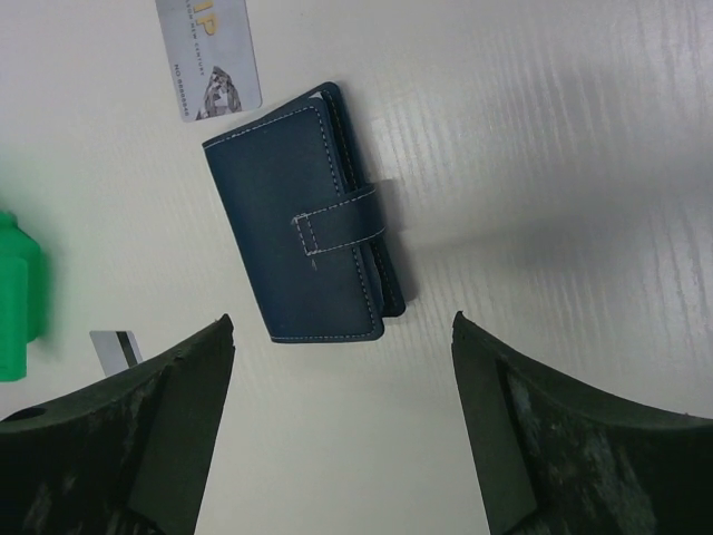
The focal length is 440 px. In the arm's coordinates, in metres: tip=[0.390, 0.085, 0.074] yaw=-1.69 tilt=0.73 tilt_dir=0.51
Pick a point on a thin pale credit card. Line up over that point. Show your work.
Thin pale credit card: pixel (206, 32)
Spot straight below the gripper: (396, 285)
Offset right in the picture ≈ -0.102 m
Offset up in the picture ≈ 0.111 m
Picture right, in the arm's axes = (cos(yaw), sin(yaw)) = (cos(-1.69), sin(-1.69)) = (-0.119, -0.993)
Picture up, in the arm's axes = (-sin(yaw), cos(yaw)) = (0.993, -0.119)
Move = offset right · picture right + offset up · picture up = -0.102 · (-0.119, -0.993) + 0.111 · (0.993, -0.119) = (0.122, 0.088) m
Goal = tip + move = (0.390, 0.085) + (0.122, 0.088) = (0.512, 0.173) m
Length of the move = √(0.122² + 0.088²) = 0.150 m
Lined up before moving (within 0.02 m)? 0.150 ≥ 0.02, so no
